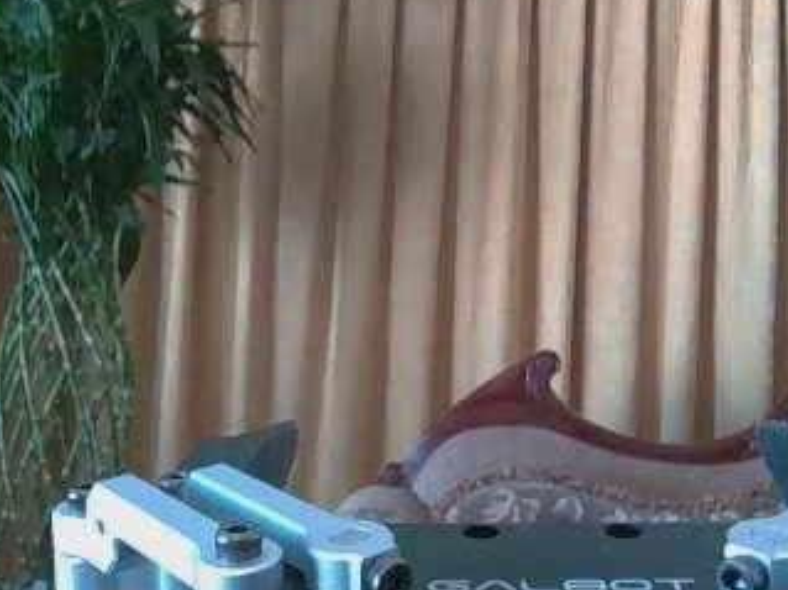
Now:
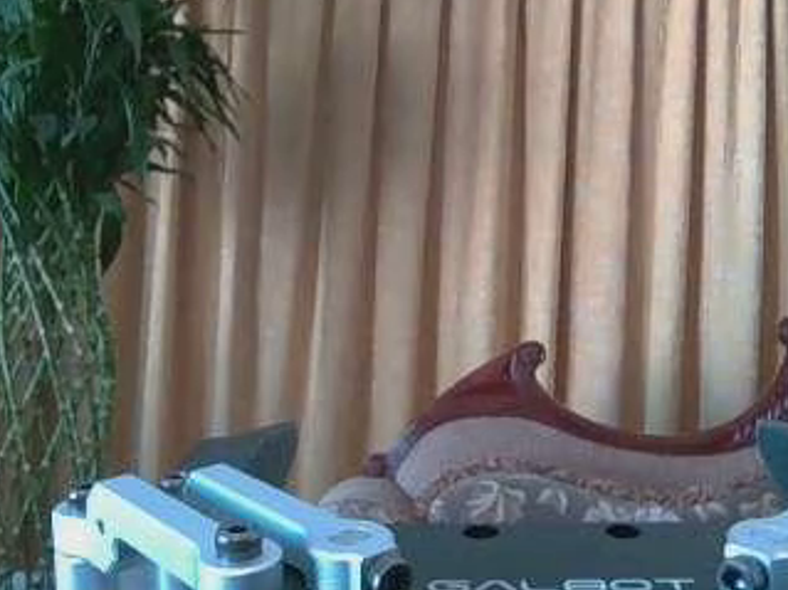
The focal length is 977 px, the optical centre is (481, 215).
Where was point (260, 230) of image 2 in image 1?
[276, 241]
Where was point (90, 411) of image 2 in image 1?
[109, 421]
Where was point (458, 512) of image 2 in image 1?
[473, 521]
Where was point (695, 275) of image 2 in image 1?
[709, 283]
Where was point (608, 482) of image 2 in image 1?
[624, 491]
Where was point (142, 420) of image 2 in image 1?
[159, 430]
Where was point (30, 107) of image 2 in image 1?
[50, 121]
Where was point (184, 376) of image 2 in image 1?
[201, 386]
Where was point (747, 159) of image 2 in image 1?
[760, 167]
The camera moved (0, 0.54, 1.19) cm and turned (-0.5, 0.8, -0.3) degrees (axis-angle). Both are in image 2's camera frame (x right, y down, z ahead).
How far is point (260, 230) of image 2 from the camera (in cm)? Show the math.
Match in image 1: (276, 241)
Lens distortion: small
With the camera's turn undone = (276, 241) rotated by (0.5, -0.8, 0.3) degrees = (262, 231)
Parallax in x = 262 - 260 = 2 px, too small to triangulate
Estimated depth ≈ 271.4 cm
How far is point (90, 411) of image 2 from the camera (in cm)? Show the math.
Match in image 1: (109, 421)
Lens distortion: small
With the camera's turn undone = (109, 421) rotated by (0.5, -0.8, 0.3) degrees = (93, 411)
Parallax in x = 93 - 90 = 3 px, too small to triangulate
Estimated depth ≈ 205.1 cm
